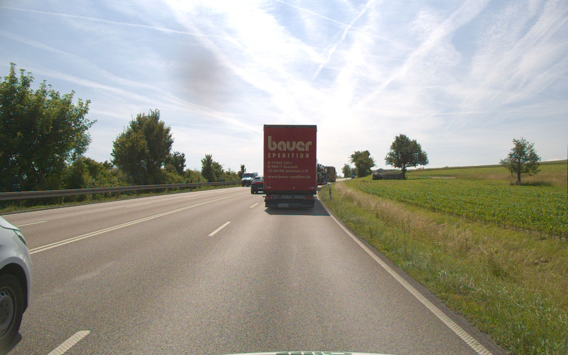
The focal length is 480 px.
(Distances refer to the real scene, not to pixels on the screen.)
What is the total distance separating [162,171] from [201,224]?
39.2 meters

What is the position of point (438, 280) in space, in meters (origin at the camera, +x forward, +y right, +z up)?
(6.96, 2.19, -1.46)

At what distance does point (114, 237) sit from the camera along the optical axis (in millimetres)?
12032

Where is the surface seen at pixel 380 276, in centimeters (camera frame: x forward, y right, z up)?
(751, 144, -152)

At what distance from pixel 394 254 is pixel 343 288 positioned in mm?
2959

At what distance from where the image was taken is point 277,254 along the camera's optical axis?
9.58m

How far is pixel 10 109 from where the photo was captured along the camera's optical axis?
27.3 meters

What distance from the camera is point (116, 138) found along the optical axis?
44986 mm

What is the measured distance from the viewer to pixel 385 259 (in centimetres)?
920

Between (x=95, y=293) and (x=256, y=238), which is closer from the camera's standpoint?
(x=95, y=293)

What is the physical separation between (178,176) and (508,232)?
44.0 m

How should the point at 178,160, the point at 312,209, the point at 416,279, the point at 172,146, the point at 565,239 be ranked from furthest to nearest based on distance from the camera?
the point at 178,160
the point at 172,146
the point at 312,209
the point at 565,239
the point at 416,279

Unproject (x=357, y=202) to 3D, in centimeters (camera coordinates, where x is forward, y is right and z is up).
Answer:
(2728, 391, -150)

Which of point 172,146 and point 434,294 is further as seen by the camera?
point 172,146

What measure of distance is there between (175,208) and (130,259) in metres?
15.0

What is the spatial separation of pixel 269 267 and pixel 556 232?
13.7 m

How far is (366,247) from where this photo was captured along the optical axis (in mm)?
10658

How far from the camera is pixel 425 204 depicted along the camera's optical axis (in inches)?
1371

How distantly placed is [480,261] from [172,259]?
623 centimetres

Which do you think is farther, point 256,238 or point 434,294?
point 256,238

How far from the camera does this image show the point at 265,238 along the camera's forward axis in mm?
11993

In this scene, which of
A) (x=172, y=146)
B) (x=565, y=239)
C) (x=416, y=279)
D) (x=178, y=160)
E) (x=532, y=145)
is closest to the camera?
(x=416, y=279)

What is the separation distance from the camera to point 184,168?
62255 mm
